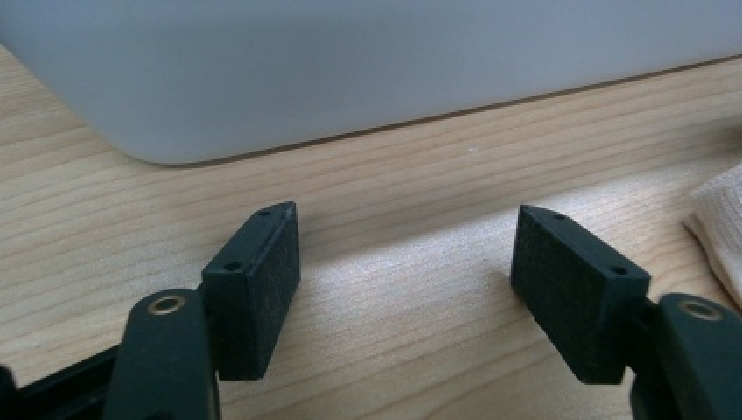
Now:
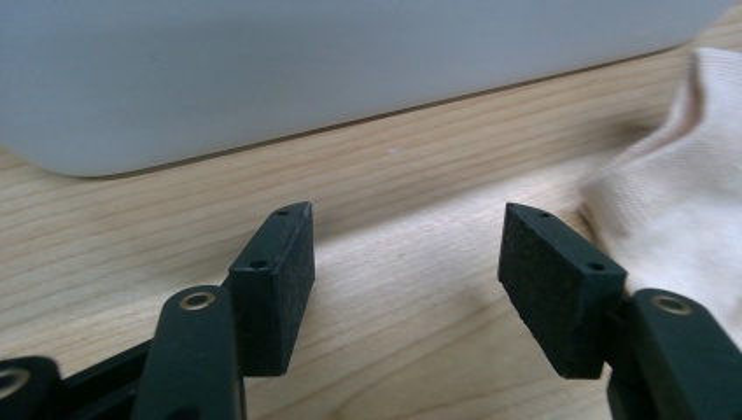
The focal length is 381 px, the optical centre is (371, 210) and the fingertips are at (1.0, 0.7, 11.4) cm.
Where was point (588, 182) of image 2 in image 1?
[701, 191]
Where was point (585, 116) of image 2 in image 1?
[686, 119]
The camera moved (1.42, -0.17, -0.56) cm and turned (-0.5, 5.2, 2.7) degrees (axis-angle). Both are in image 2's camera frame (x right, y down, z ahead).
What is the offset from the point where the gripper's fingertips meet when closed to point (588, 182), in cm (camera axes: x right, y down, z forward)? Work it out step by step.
Match in image 1: (701, 191)
Lens distortion: small
Corrected for the turn = (701, 191) rotated by (0.5, -5.2, -2.7) degrees = (644, 175)
Disparity in x = 644 − 588 = 56 px
Pixels from centre = 644 − 371 = 273 px
Depth = (focal length × move right − pixels from centre × move ahead) / disparity = (381 × 1.42 − 273 × (-0.56)) / 56 = (541.02 − (-152.88)) / 56 = 693.9 / 56 = 12.4 cm
Right of the camera = (x − centre x) × depth / focal length = (588 − 371) × 12.4 / 381 = 7.1 cm
Down from the camera = (y − centre y) × depth / focal length = (182 − 210) × 12.4 / 381 = -0.9 cm
Offset = (right, down, depth) − fingertips = (7.1, -0.9, 12.4) − (1.0, 0.7, 11.4) = (6.1, -1.6, 1.0) cm
Would closing now pinch that exact spot? no
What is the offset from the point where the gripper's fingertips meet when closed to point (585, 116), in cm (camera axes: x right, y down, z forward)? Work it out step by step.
Match in image 1: (686, 119)
Lens distortion: small
Corrected for the turn = (686, 119) rotated by (0.5, -5.2, -2.7) degrees = (628, 109)
Disparity in x = 628 − 585 = 43 px
Pixels from centre = 628 − 371 = 257 px
Depth = (focal length × move right − pixels from centre × move ahead) / disparity = (381 × 1.42 − 257 × (-0.56)) / 43 = (541.02 − (-143.92)) / 43 = 684.94 / 43 = 15.9 cm
Right of the camera = (x − centre x) × depth / focal length = (585 − 371) × 15.9 / 381 = 8.9 cm
Down from the camera = (y − centre y) × depth / focal length = (116 − 210) × 15.9 / 381 = -3.9 cm
Offset = (right, down, depth) − fingertips = (8.9, -3.9, 15.9) − (1.0, 0.7, 11.4) = (7.9, -4.6, 4.5) cm
Would closing now pinch that exact spot? no
